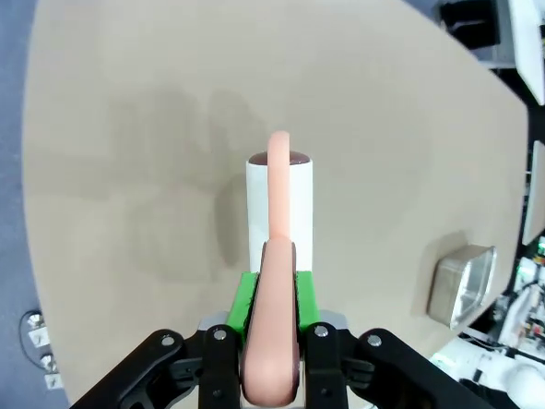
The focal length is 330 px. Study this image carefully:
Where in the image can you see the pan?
[462,283]

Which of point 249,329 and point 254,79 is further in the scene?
point 254,79

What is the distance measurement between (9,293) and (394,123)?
111.9cm

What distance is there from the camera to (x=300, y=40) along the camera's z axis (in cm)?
27.1

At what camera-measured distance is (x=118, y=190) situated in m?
0.207

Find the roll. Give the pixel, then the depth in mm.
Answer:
(280, 208), 178 mm

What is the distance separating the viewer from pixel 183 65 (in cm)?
21.7

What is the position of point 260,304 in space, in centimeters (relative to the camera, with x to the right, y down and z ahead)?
(-0.5, 3.8, 12.3)

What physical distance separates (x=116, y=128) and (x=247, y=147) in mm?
102

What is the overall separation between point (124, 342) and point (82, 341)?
33 mm

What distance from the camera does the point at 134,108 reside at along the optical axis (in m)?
0.204

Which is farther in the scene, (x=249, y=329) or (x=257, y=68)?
(x=257, y=68)

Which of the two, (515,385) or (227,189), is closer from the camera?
(227,189)

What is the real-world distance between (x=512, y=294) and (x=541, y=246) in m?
0.664

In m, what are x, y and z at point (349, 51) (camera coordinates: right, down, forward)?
(0.078, -0.155, 0.309)

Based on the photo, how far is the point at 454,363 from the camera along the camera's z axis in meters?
0.857

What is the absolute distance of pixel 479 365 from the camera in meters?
0.795

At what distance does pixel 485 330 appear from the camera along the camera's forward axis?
70.22 inches

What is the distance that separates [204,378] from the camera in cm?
8.4
